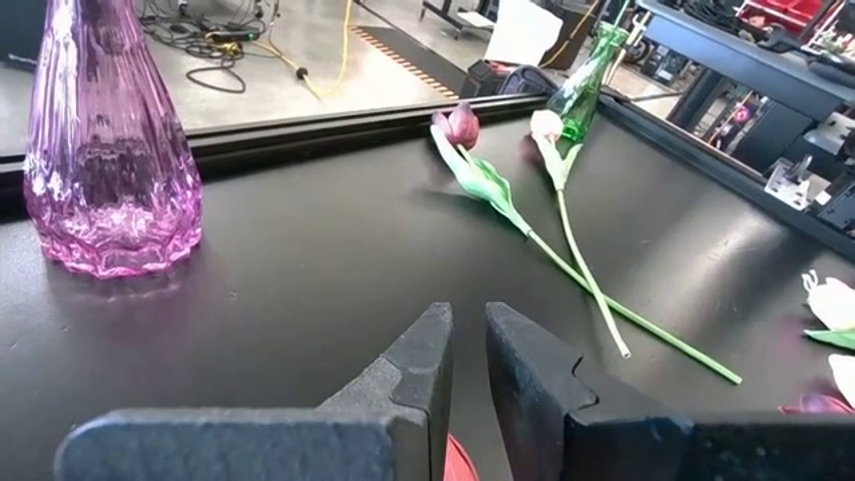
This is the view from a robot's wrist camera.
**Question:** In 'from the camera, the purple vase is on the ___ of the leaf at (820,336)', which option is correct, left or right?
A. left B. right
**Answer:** A.

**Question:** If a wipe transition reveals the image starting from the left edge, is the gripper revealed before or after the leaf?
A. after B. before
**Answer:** B.

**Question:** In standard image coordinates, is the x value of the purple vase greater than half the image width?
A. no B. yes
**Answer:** A.

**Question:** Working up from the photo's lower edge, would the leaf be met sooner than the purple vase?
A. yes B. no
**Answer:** A.

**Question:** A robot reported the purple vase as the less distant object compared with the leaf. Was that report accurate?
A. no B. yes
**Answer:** B.

